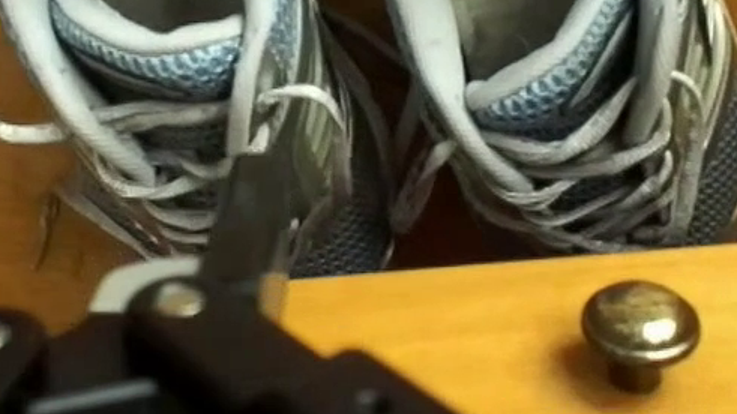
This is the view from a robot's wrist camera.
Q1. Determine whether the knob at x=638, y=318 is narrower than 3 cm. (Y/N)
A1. Y.

